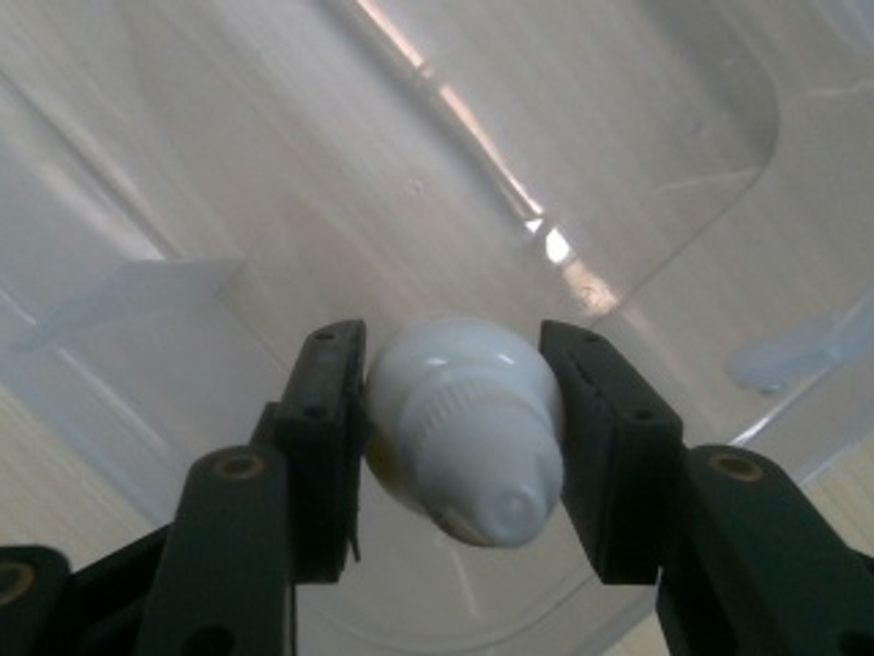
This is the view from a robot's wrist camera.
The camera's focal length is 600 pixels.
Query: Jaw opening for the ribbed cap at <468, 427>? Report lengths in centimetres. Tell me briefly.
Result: The real width of the ribbed cap at <468, 427> is roughly 1.8 centimetres.
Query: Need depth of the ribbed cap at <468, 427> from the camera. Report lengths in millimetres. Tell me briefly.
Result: Measured from the camera, the ribbed cap at <468, 427> is 74 millimetres away.
